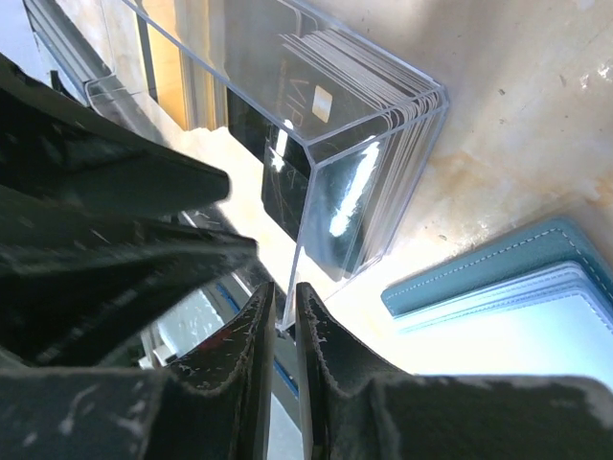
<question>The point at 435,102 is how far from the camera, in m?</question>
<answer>About 0.135 m.</answer>
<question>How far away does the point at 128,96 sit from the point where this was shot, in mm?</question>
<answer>I'd say 384 mm.</answer>
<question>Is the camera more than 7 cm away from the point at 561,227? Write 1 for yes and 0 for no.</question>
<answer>1</answer>
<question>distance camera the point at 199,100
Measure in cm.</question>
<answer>It's about 23.0 cm away.</answer>
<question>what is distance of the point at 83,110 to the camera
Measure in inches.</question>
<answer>Roughly 5.2 in from the viewpoint.</answer>
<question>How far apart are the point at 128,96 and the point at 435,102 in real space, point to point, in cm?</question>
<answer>Somewhere around 33.5 cm.</answer>
